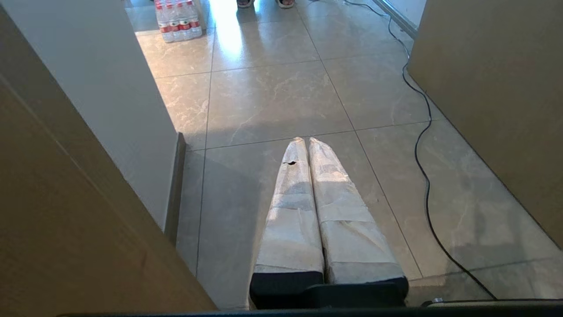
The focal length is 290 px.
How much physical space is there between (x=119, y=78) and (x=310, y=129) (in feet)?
2.367

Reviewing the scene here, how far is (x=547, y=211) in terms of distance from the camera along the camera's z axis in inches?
31.95

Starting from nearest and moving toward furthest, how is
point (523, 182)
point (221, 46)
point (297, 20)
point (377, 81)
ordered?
point (523, 182), point (377, 81), point (221, 46), point (297, 20)

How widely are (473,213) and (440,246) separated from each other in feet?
0.590

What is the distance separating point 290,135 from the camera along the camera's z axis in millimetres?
1174

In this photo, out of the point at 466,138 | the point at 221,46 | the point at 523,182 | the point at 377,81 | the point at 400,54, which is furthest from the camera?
the point at 221,46

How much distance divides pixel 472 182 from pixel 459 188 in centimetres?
5.9

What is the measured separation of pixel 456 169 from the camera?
101.6 cm

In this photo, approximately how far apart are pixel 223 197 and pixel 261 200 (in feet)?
0.422

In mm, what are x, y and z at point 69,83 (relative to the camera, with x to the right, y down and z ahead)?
(-367, -140, 491)

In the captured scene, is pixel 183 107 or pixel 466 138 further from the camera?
pixel 183 107

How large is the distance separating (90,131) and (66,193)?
2.96 inches

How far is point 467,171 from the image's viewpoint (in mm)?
1007

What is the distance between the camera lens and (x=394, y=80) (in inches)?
55.92

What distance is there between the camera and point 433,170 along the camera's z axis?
1017mm

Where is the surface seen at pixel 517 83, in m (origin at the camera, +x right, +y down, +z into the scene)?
(0.695, -0.240, 0.850)

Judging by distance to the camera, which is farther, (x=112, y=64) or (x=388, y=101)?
(x=388, y=101)

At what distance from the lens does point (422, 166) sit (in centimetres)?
103.2

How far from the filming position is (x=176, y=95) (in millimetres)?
1411

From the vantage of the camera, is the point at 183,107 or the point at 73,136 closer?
the point at 73,136

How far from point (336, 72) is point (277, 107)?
1.364 feet

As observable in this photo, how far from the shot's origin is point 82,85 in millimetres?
529

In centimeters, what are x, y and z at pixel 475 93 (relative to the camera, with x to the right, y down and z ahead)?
(68.3, -25.2, 101.7)
